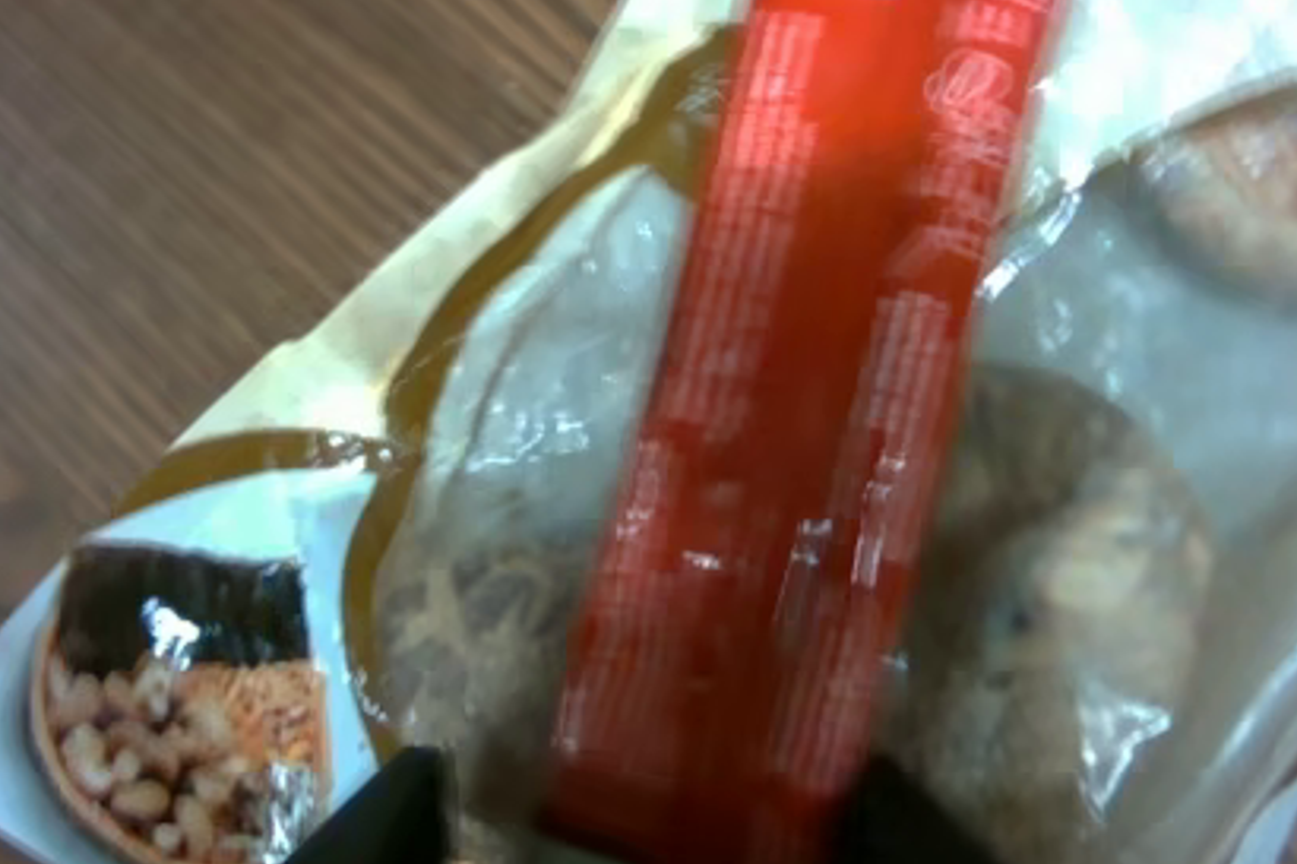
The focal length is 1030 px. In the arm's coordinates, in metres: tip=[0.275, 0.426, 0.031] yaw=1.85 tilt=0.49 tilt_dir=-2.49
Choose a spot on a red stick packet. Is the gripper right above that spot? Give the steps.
Red stick packet: at (770, 520)
Where the gripper would land: (656, 803)
Gap right in the picture ≈ 0.011 m
Gap up in the picture ≈ 0.026 m
Picture right, in the arm's axes = (cos(yaw), sin(yaw)) = (cos(1.85), sin(1.85)) = (-0.276, 0.961)
Picture up, in the arm's axes = (-sin(yaw), cos(yaw)) = (-0.961, -0.276)
Move = gap right · picture right + gap up · picture up = 0.011 · (-0.276, 0.961) + 0.026 · (-0.961, -0.276) = (-0.028, 0.003) m
Target = tip + move = (0.275, 0.426) + (-0.028, 0.003) = (0.247, 0.429) m
Distance to move = √((-0.028)² + 0.003²) = 0.028 m
Lined up (within 0.02 m)? 0.028 ≥ 0.02, so no
